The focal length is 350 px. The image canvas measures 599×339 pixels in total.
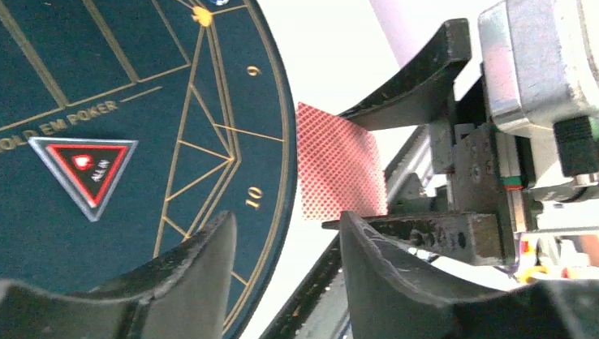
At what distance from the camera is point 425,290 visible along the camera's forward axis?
67mm

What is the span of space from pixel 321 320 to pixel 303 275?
57 millimetres

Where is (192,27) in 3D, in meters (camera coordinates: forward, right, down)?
(0.359, -0.111, -0.147)

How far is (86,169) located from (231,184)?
5.31 inches

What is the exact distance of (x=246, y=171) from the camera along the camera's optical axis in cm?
37.1

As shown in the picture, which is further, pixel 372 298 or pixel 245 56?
pixel 245 56

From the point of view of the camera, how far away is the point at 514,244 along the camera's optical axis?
0.143 meters

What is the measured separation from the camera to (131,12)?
31.5cm

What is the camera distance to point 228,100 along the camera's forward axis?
37.3 cm

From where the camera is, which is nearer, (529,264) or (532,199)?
(532,199)

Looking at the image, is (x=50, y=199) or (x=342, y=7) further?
(x=342, y=7)

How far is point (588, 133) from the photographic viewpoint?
9.4cm

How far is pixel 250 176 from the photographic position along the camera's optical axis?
1.225ft

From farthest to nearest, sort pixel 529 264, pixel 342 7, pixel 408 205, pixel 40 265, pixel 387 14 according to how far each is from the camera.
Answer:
pixel 529 264
pixel 387 14
pixel 342 7
pixel 408 205
pixel 40 265

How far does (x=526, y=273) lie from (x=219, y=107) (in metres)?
0.961

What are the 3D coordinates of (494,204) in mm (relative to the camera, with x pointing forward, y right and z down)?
(149, 83, 15)

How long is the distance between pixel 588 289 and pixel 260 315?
35.3 cm

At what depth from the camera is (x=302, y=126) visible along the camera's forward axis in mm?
191

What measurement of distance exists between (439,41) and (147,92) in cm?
24.9

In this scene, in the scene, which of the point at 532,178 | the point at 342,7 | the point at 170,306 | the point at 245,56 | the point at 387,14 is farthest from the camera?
the point at 387,14

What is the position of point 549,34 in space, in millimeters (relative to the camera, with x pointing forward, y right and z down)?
(97, 68, -37)

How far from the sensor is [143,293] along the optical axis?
63 mm

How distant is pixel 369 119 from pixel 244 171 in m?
0.178
